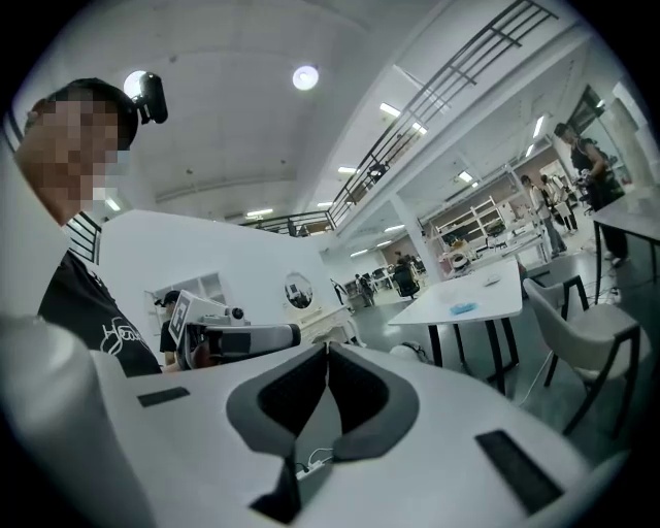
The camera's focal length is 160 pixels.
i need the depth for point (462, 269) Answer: 238 cm.
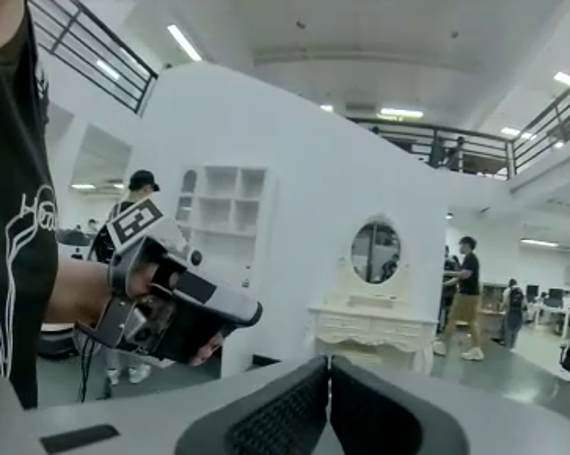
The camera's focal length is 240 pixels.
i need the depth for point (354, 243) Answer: 205 cm.
